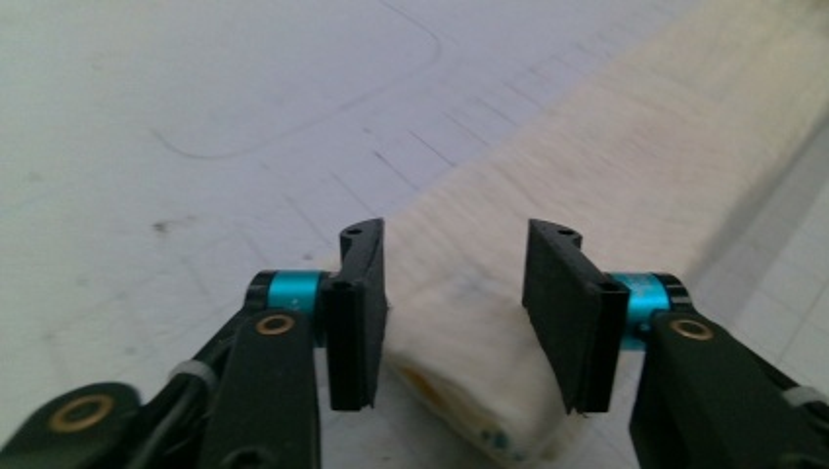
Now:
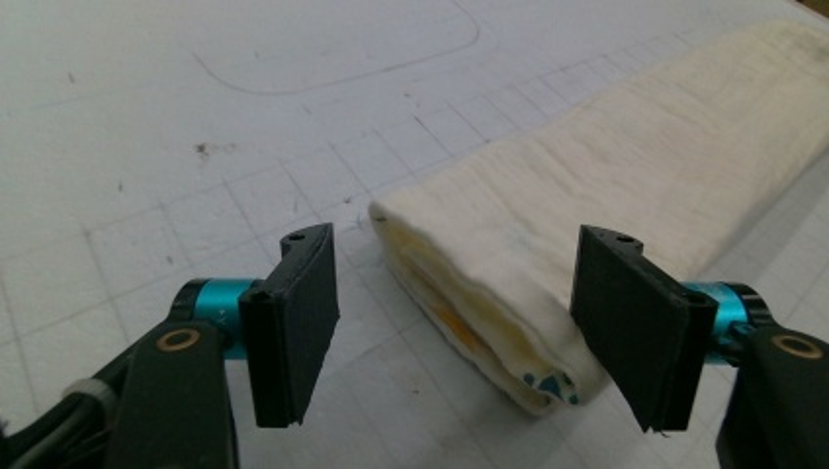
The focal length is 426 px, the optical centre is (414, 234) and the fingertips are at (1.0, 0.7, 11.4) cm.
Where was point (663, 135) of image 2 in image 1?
[636, 133]
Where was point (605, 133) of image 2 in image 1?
[570, 143]
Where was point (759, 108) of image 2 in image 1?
[750, 76]
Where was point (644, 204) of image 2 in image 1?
[611, 223]
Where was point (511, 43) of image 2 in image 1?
[475, 52]
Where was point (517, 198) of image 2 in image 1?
[470, 240]
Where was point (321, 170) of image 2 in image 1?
[280, 228]
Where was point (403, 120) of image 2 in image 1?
[363, 158]
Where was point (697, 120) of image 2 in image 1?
[677, 104]
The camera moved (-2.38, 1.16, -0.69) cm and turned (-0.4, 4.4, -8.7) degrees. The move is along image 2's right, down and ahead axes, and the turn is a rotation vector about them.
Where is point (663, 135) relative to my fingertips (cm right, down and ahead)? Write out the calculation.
In image 1: (636, 133)
Lens distortion: small
Corrected for the turn = (636, 133) rotated by (0.4, -4.4, 8.7) degrees = (609, 165)
Shift in x = 609 − 663 = -54 px
Pixels from centre = 609 − 414 = 195 px
Depth = (focal length × move right − pixels from centre × move ahead) / shift = (426 × (-2.38) − 195 × (-0.69)) / (-54) = (-1013.88 − (-134.55)) / (-54) = -879.33 / (-54) = 16.3 cm
Right of the camera = (x − centre x) × depth / focal length = (663 − 414) × 16.3 / 426 = 9.5 cm
Down from the camera = (y − centre y) × depth / focal length = (135 − 234) × 16.3 / 426 = -3.8 cm
Offset = (right, down, depth) − fingertips = (9.5, -3.8, 16.3) − (1.0, 0.7, 11.4) = (8.5, -4.5, 4.9) cm
Between the fingers? no
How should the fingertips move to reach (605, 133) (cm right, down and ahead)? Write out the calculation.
In image 1: (570, 143)
Lens distortion: small
Corrected for the turn = (570, 143) rotated by (0.4, -4.4, 8.7) degrees = (546, 164)
Shift in x = 546 − 605 = -59 px
Pixels from centre = 546 − 414 = 132 px
Depth = (focal length × move right − pixels from centre × move ahead) / shift = (426 × (-2.38) − 132 × (-0.69)) / (-59) = (-1013.88 − (-91.08)) / (-59) = -922.8 / (-59) = 15.6 cm
Right of the camera = (x − centre x) × depth / focal length = (605 − 414) × 15.6 / 426 = 7.0 cm
Down from the camera = (y − centre y) × depth / focal length = (133 − 234) × 15.6 / 426 = -3.7 cm
Offset = (right, down, depth) − fingertips = (7.0, -3.7, 15.6) − (1.0, 0.7, 11.4) = (6.0, -4.4, 4.2) cm
Between the fingers? no
